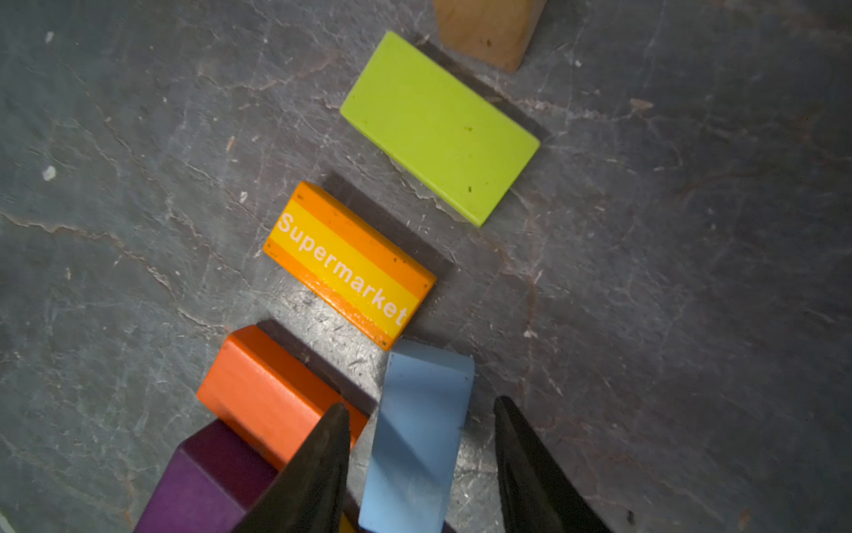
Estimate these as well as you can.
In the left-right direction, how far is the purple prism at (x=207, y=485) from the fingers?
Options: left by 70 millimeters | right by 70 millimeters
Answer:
left by 70 millimeters
